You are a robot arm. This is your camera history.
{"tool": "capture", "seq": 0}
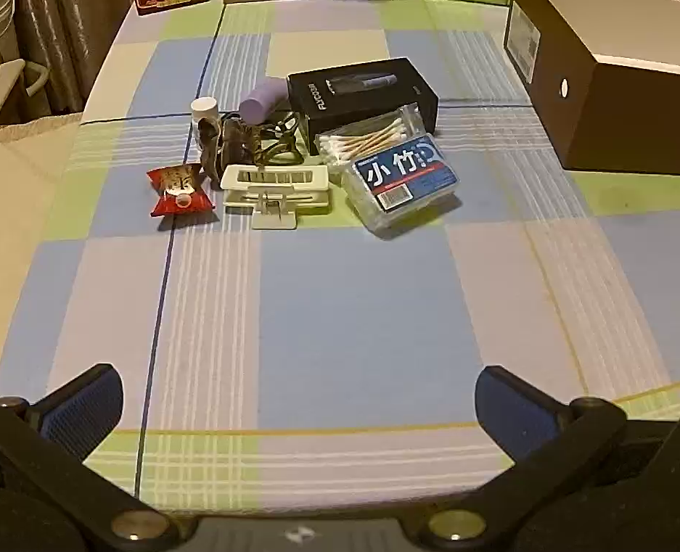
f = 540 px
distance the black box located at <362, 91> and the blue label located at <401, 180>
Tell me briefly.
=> It's about 4.7 inches.
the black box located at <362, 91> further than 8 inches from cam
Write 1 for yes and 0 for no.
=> 1
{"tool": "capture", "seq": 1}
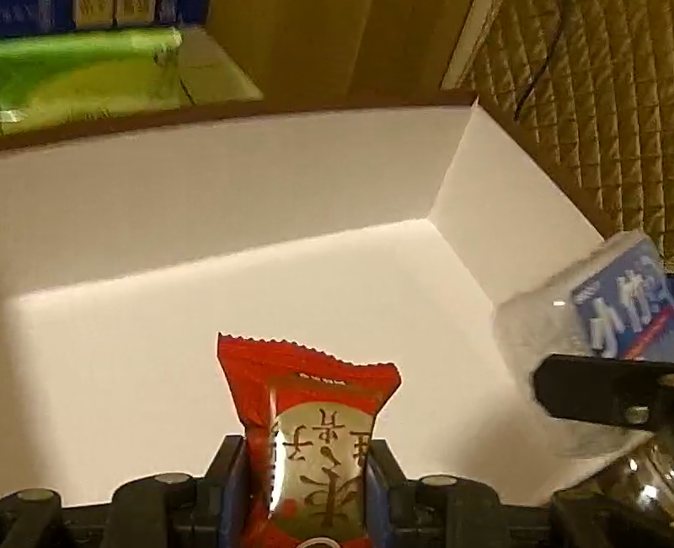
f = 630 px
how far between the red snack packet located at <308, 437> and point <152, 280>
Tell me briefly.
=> About 10.1 inches apart.
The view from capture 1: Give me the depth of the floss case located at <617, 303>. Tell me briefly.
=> I'd say 7.4 inches.
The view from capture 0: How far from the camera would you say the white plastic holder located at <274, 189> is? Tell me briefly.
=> Depth: 16.1 inches.
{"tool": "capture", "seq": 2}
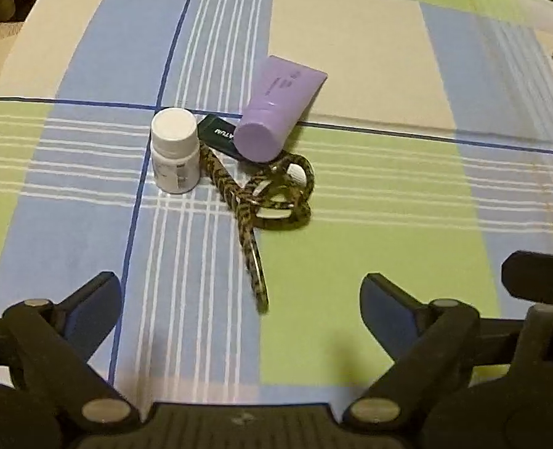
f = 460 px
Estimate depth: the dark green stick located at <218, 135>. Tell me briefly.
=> Roughly 11.1 inches from the viewpoint.
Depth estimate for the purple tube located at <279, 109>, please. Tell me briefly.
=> It's roughly 10.1 inches from the lens.
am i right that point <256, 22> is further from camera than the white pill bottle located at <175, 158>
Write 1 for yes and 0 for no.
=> 1
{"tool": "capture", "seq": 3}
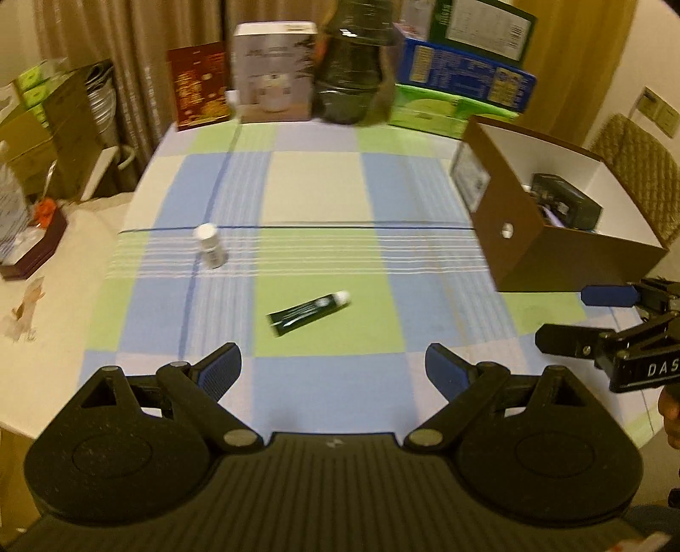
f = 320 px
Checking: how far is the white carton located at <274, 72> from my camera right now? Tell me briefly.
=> The white carton located at <274, 72> sits about 18.1 inches away.
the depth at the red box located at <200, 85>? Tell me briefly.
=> Somewhere near 17.5 inches.
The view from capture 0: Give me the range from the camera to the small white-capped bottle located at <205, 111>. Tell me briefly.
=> 17.9 inches.
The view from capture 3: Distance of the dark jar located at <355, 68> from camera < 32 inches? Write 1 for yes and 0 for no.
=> 1
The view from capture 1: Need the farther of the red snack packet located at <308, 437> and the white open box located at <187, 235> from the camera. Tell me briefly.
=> It's the white open box.
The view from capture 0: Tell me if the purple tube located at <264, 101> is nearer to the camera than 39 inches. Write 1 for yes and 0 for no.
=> 1
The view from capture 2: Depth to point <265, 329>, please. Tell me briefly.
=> 9.1 inches, roughly.
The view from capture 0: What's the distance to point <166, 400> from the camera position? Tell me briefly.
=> The camera is 12.8 inches from point <166, 400>.
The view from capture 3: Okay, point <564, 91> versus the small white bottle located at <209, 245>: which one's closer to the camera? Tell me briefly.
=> The small white bottle located at <209, 245>, I think.
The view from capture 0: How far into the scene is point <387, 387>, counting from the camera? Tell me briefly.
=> 13.3 inches from the camera.
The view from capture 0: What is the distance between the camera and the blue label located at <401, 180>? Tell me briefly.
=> About 16.2 inches from the camera.
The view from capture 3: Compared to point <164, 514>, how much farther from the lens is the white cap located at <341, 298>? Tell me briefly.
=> 11.0 inches, approximately.
